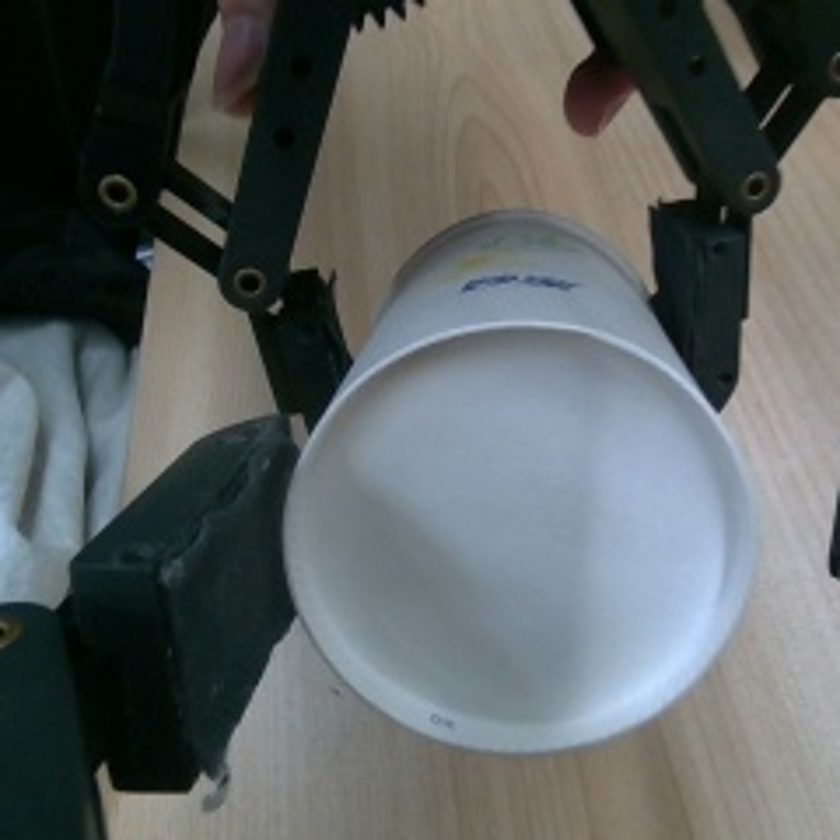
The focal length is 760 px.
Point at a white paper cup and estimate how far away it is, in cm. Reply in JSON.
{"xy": [519, 505], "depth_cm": 9.0}
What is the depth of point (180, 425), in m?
0.24
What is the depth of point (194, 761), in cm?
6.8
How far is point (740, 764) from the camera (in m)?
0.16
